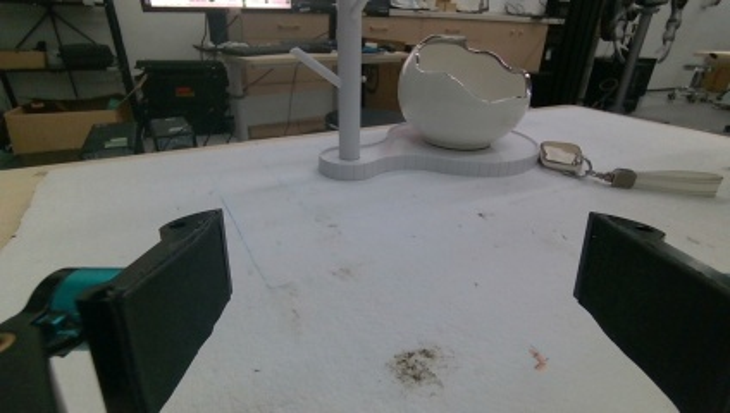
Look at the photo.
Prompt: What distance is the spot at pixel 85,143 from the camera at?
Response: The camera is separated from the spot at pixel 85,143 by 1.31 m.

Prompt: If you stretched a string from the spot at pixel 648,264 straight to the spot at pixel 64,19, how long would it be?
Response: The vector from the spot at pixel 648,264 to the spot at pixel 64,19 has a length of 3.20 m.

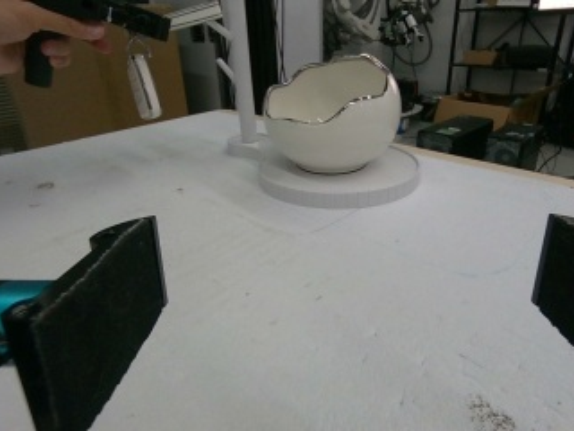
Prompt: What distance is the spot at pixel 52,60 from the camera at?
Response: The camera is separated from the spot at pixel 52,60 by 0.40 m.

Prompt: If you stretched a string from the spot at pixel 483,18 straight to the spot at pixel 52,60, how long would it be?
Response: The vector from the spot at pixel 483,18 to the spot at pixel 52,60 has a length of 3.16 m.

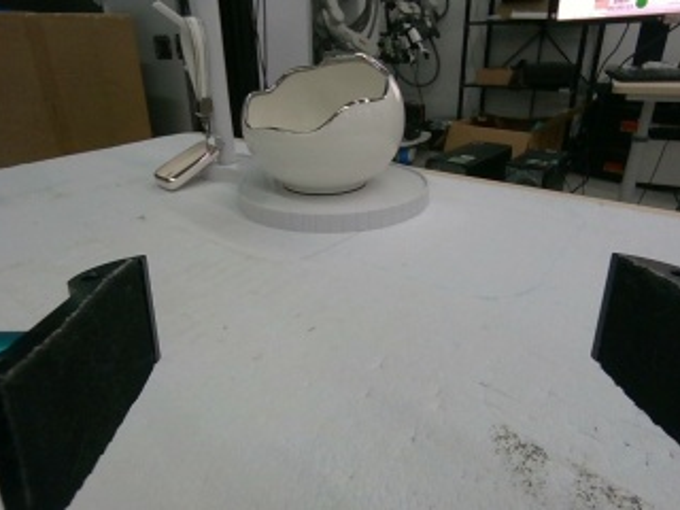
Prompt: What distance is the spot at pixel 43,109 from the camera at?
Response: The camera is separated from the spot at pixel 43,109 by 1.53 m.

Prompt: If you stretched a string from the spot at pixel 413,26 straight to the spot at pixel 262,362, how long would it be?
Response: The vector from the spot at pixel 413,26 to the spot at pixel 262,362 has a length of 2.90 m.

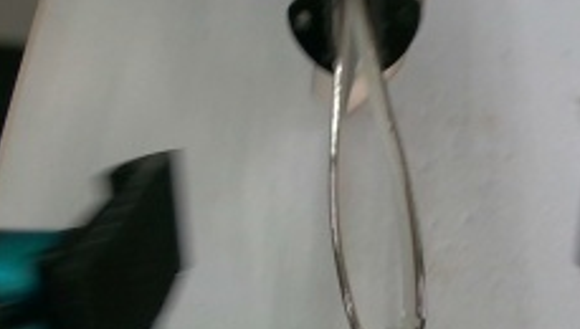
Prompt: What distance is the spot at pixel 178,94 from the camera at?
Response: The camera is separated from the spot at pixel 178,94 by 0.25 m.

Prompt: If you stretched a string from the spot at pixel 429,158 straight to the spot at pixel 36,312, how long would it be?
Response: The vector from the spot at pixel 429,158 to the spot at pixel 36,312 has a length of 0.20 m.

